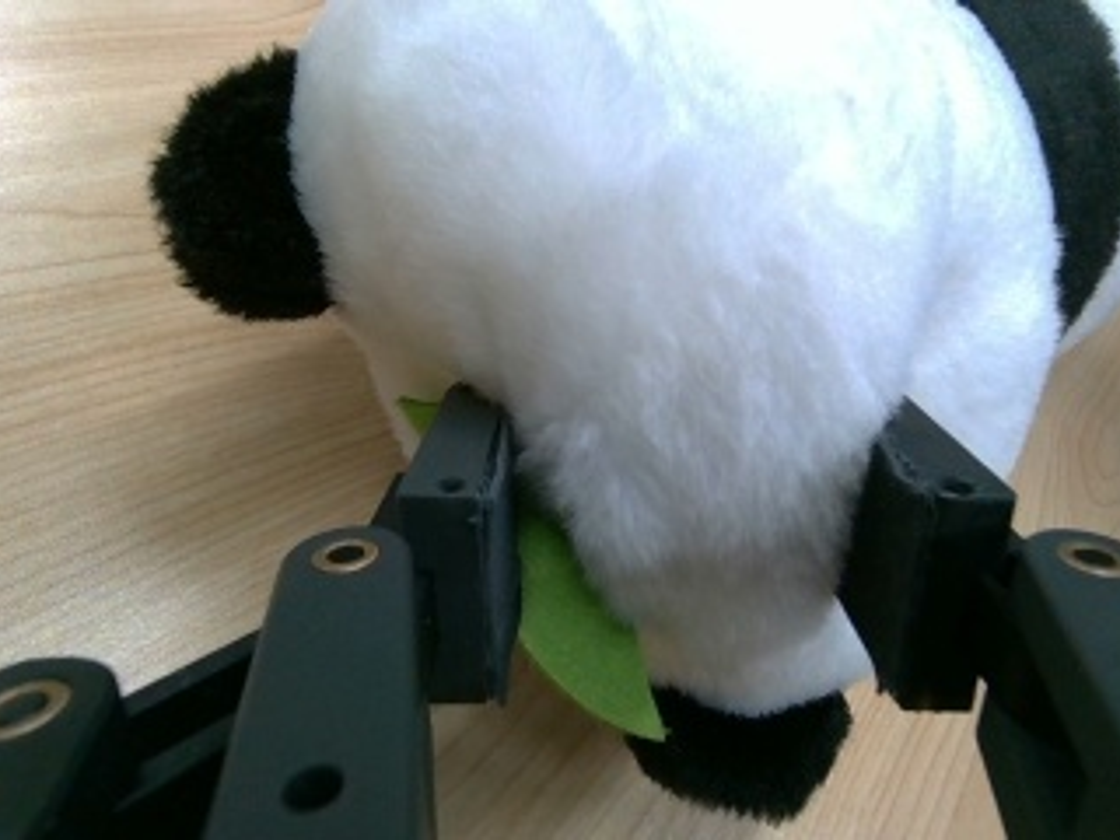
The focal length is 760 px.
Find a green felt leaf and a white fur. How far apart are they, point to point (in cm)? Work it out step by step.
Green felt leaf: at (579, 642), depth ≈ 9.0 cm
White fur: at (677, 211), depth ≈ 7.7 cm
Difference across the image ≈ 4.9 cm
Depth difference = 9.0 − 7.7 = 1.3 cm
Straight-line distance = √(difference across the image² + depth difference²) = √(4.9² + 1.3²) = 5.1 cm
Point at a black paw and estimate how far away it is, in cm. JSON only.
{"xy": [733, 761], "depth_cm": 9.9}
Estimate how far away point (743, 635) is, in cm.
9.2
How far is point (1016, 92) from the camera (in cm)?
10.8
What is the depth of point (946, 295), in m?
0.093
